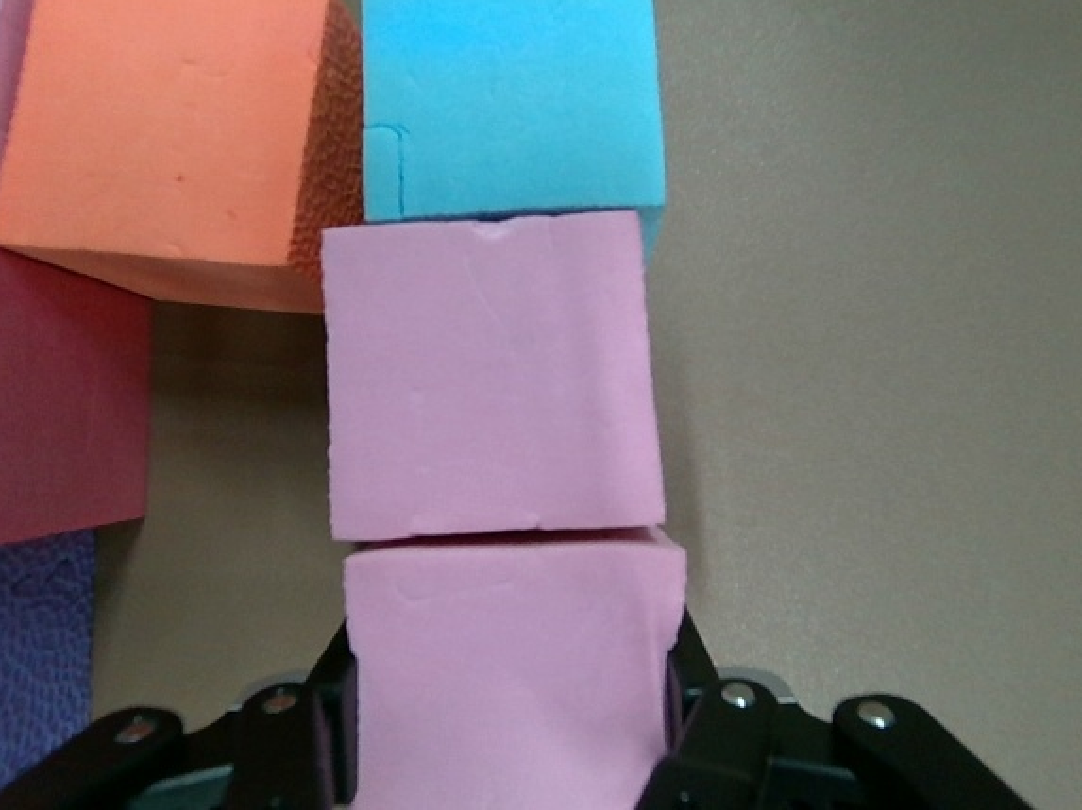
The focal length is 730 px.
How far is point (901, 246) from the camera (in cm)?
19.9
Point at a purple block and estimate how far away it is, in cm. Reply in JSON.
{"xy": [27, 591], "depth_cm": 16.5}
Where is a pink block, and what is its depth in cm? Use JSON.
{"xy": [488, 352], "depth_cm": 13.6}
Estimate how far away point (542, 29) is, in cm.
14.4
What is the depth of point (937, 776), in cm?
9.3
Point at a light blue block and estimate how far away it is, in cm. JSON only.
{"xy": [514, 65], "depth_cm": 14.3}
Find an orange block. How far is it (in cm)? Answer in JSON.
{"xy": [182, 157], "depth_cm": 14.3}
